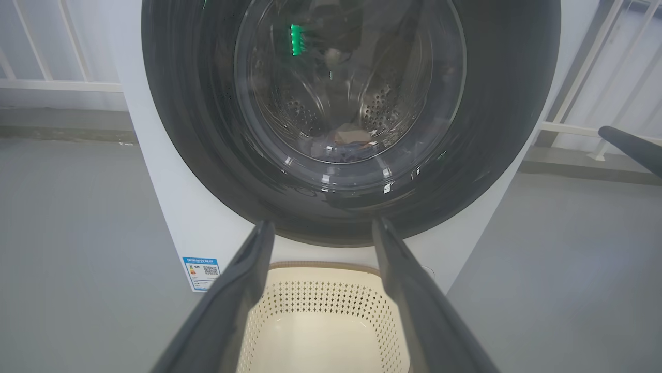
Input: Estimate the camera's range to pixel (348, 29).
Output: 31.9 cm from the camera.
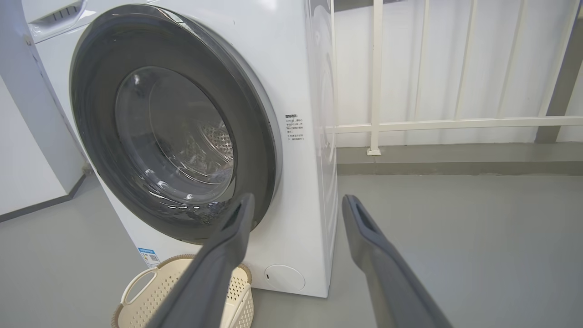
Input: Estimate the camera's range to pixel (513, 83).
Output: 88.2 cm from the camera.
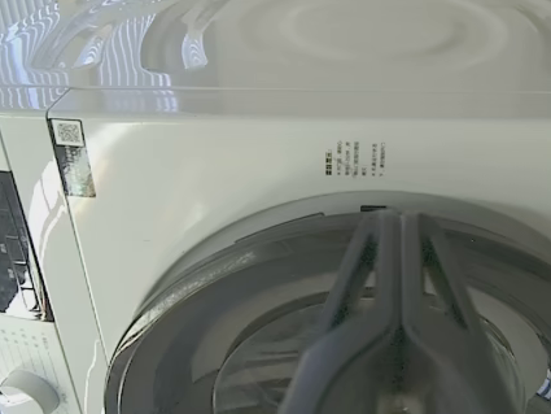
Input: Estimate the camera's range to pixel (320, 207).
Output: 46.9 cm from the camera.
